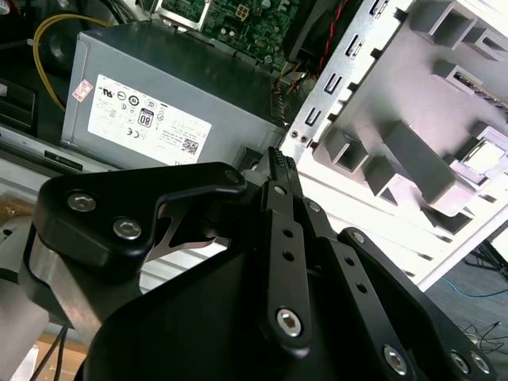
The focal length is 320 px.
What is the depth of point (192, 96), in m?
0.202
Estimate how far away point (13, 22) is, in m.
0.281
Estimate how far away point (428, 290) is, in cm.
173.1
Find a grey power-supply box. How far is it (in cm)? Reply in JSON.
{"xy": [157, 98], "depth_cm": 20.3}
